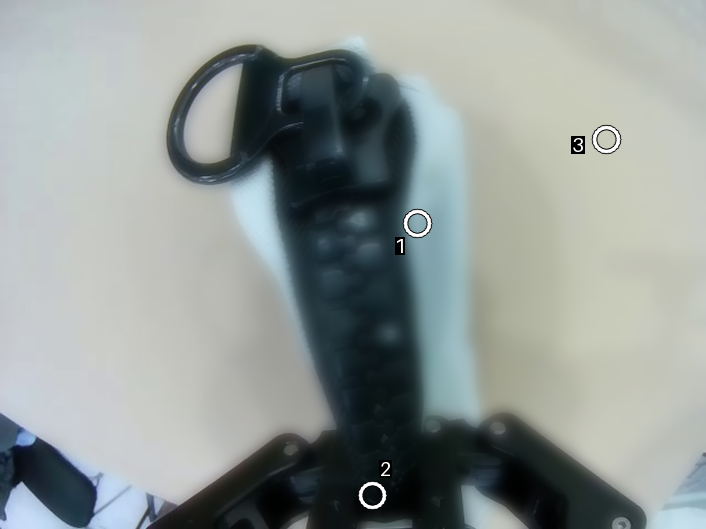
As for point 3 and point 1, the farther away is point 3.
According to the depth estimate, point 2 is 8.3 cm from the camera.
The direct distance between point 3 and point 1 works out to 12.4 cm.
